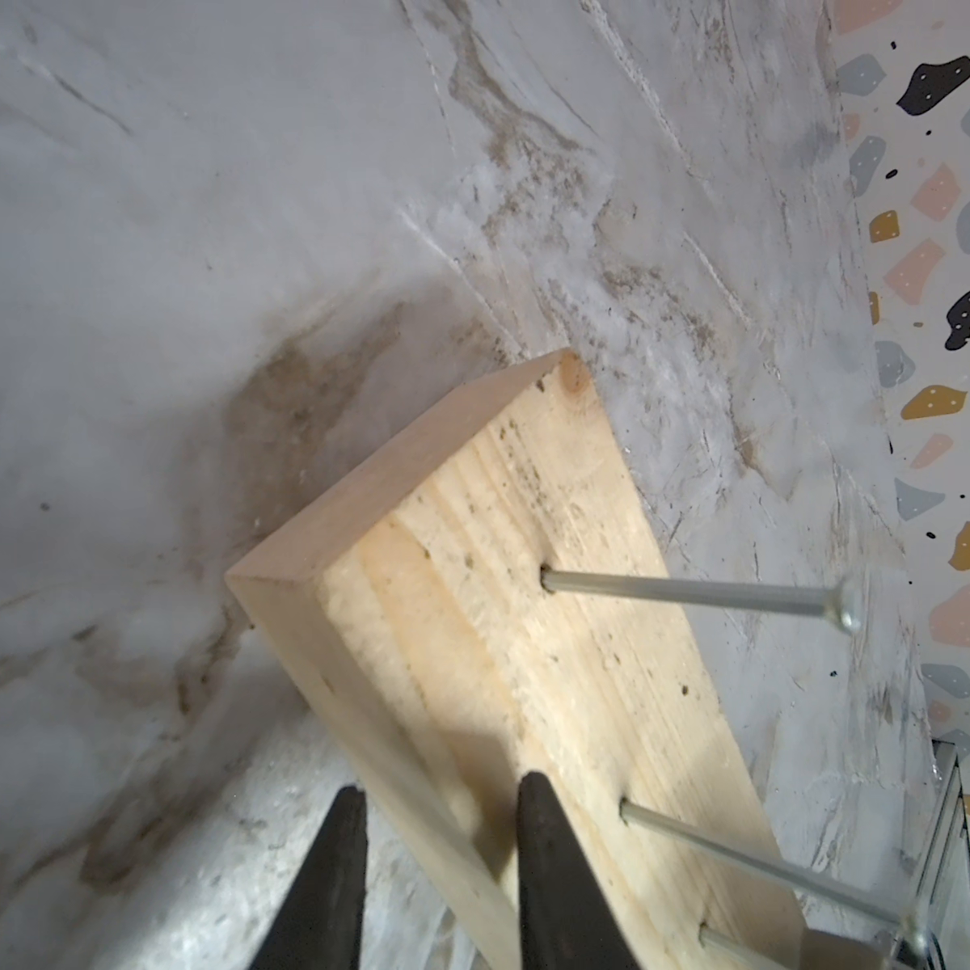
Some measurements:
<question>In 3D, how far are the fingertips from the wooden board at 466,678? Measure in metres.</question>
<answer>0.025 metres</answer>
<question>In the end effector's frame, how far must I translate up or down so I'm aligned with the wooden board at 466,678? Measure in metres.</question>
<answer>up 0.023 metres</answer>
